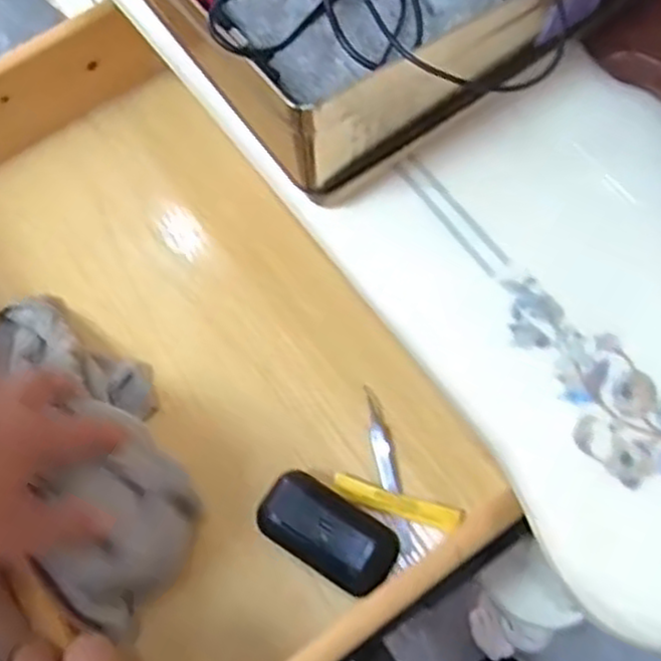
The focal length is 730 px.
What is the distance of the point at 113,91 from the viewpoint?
1.984ft

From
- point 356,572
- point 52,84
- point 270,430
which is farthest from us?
point 52,84

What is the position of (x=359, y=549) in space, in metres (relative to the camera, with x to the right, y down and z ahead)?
(0.017, 0.134, 0.449)

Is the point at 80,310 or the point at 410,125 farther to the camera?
the point at 80,310

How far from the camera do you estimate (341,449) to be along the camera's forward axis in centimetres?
50.1

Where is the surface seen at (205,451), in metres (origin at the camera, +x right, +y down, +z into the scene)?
(-0.087, 0.084, 0.508)

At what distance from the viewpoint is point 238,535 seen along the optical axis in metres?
0.49

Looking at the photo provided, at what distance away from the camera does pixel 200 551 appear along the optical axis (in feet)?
1.60

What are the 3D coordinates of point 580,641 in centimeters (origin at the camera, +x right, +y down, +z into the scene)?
(24.9, 31.0, 73.4)

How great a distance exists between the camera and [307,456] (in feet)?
1.65

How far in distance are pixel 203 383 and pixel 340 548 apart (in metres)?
0.15

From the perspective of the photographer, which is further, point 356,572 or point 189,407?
point 189,407

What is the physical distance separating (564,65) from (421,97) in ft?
0.31

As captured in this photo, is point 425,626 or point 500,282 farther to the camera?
point 425,626

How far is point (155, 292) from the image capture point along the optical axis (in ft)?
1.80

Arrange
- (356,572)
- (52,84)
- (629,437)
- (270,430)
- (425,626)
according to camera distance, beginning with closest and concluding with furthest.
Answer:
(629,437)
(356,572)
(270,430)
(52,84)
(425,626)

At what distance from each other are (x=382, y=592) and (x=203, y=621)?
0.14 m

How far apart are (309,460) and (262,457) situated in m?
0.03

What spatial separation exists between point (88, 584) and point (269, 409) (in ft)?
0.54

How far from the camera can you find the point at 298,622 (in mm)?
457

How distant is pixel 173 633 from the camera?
0.47 metres

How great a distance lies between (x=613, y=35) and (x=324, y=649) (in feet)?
1.17

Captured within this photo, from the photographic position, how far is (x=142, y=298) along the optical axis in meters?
0.55
